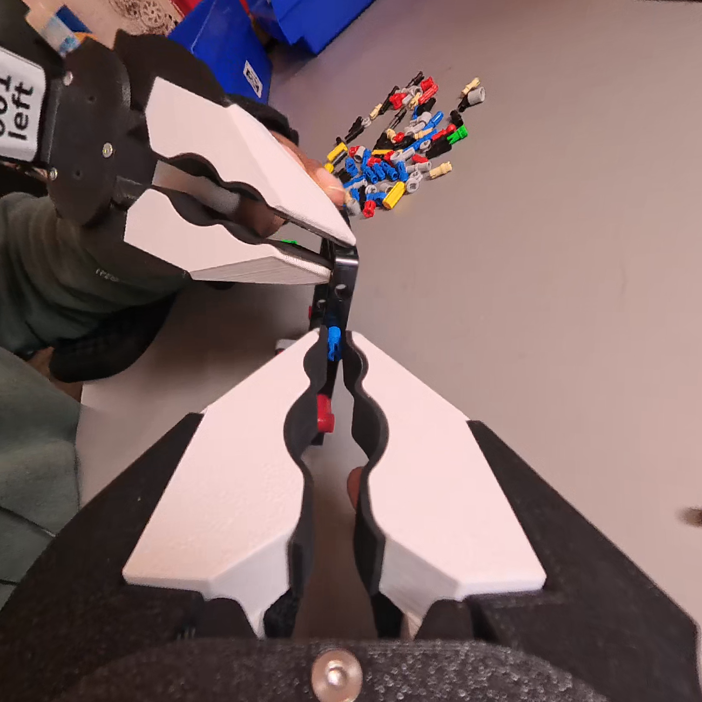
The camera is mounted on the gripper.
[INFO] spatial distance the surface at (x=501, y=60) to the surface at (x=73, y=371): 421 mm.
[INFO] sensor-to-surface at (x=68, y=676) distance: 50 mm.
[INFO] depth to the surface at (x=267, y=430): 90 mm.
[INFO] distance from the surface at (x=199, y=578) to the surface at (x=657, y=389): 144 mm.
[INFO] distance from camera to the surface at (x=73, y=371): 390 mm.
[INFO] the surface at (x=657, y=389) depth from viewpoint: 140 mm.
